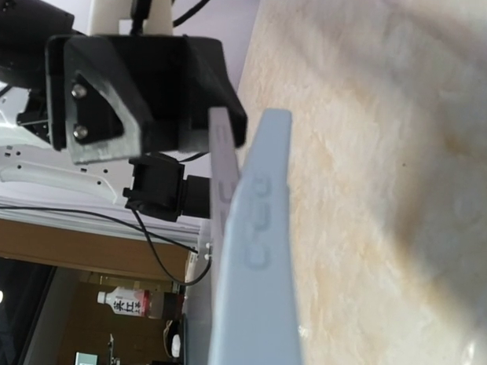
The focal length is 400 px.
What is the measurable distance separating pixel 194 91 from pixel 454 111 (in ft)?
0.41

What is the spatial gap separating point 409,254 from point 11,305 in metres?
6.12

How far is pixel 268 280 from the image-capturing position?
61 millimetres

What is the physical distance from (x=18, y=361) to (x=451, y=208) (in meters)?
6.56

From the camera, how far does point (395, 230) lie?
174 millimetres

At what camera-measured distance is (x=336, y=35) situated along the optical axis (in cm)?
27.7

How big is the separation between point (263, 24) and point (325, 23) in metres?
0.28

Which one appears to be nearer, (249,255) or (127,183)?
(249,255)

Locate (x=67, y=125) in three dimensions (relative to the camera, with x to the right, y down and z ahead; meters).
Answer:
(-0.092, -0.030, 0.198)

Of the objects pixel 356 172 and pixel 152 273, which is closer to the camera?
pixel 356 172

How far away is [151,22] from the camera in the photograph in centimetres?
22.3

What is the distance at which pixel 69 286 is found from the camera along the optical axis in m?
6.08

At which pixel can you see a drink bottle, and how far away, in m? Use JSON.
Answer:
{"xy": [129, 306], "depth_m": 1.007}

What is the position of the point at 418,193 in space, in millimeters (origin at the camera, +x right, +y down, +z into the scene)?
(74, 5, 162)

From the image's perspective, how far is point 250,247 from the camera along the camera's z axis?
6.8cm

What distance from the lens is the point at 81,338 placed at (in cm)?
539.4

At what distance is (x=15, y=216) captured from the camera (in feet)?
2.71

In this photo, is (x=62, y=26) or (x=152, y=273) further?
(x=152, y=273)
